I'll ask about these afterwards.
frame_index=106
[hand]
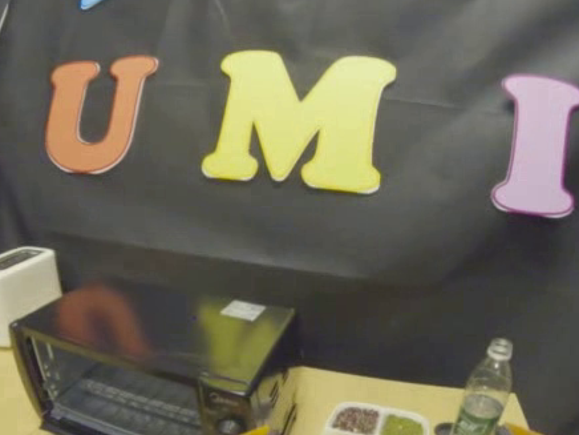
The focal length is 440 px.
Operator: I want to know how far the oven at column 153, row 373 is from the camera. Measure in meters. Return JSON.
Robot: {"value_m": 0.395}
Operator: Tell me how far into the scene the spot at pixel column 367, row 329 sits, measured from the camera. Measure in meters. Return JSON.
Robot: {"value_m": 0.754}
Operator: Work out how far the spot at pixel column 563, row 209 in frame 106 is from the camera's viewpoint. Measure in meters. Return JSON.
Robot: {"value_m": 0.644}
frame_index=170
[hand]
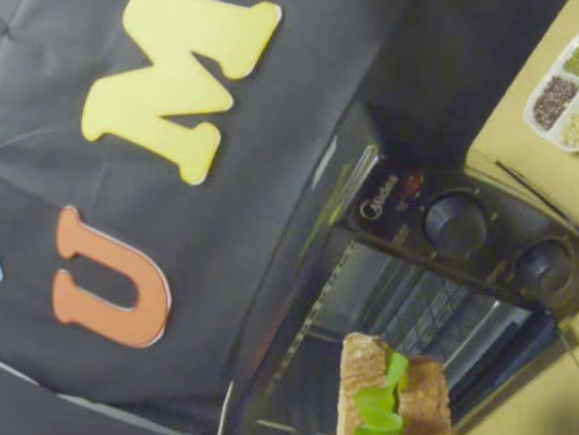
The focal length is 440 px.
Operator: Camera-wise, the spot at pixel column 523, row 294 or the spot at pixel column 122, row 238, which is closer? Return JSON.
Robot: {"value": "spot at pixel column 523, row 294"}
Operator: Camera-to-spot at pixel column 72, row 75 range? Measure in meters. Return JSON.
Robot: {"value_m": 0.650}
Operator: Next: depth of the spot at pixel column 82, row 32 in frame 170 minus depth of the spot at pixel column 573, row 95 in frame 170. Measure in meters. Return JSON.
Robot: {"value_m": 0.289}
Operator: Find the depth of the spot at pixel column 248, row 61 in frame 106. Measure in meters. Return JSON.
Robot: {"value_m": 0.774}
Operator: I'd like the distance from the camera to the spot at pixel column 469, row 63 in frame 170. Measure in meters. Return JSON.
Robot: {"value_m": 0.528}
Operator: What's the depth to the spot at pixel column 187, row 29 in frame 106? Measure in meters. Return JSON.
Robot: {"value_m": 0.795}
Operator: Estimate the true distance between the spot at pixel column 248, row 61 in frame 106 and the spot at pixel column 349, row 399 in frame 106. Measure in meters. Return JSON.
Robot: {"value_m": 0.710}
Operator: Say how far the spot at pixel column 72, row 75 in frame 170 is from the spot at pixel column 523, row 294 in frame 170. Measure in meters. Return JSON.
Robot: {"value_m": 0.776}
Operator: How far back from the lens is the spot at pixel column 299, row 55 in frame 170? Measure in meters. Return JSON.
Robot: {"value_m": 0.575}
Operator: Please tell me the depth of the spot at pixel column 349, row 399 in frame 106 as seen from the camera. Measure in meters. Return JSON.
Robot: {"value_m": 0.611}
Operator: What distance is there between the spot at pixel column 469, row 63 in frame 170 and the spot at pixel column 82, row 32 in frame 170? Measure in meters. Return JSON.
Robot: {"value_m": 0.645}
